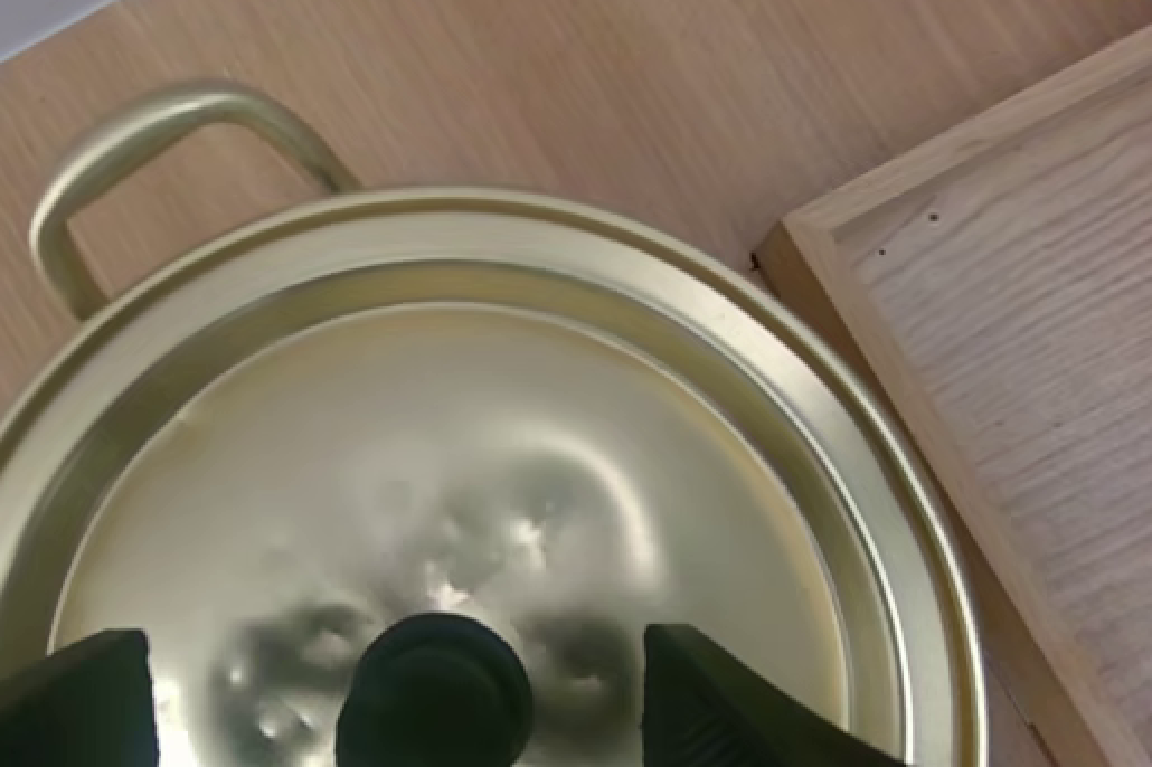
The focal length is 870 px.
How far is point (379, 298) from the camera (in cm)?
15.3
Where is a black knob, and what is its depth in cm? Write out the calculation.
Position in the image: (435, 721)
Endpoints: (350, 685), (512, 766)
Apparent size = sqrt((512 - 350)**2 + (766 - 685)**2) = 181 px
Physical size ~ 2.5 cm
Depth = focal length * physical size / apparent size = 870 * 2.5 / 181 = 12.0 cm
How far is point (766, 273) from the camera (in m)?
0.218
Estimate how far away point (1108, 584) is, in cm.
19.9
